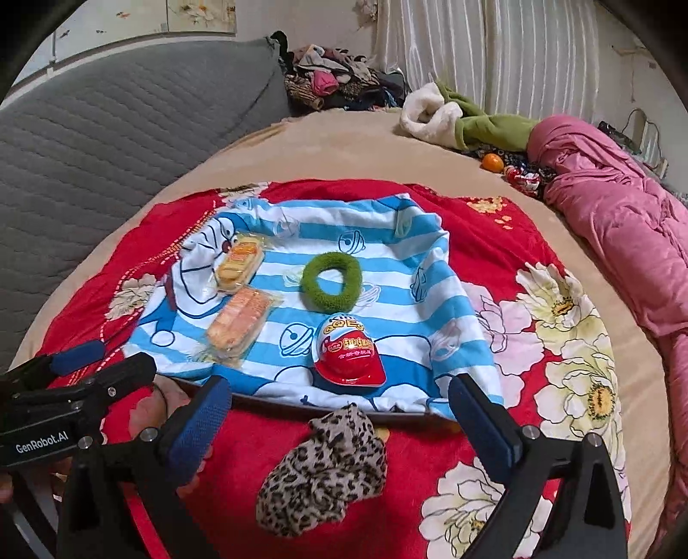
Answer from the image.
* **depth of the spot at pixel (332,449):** 13.9 centimetres
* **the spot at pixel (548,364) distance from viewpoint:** 20.1 centimetres
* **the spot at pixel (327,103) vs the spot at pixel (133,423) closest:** the spot at pixel (133,423)
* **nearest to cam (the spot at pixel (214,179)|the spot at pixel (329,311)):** the spot at pixel (329,311)
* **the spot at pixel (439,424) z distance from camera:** 18.0 centimetres
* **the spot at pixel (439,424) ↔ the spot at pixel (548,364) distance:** 13.9 centimetres
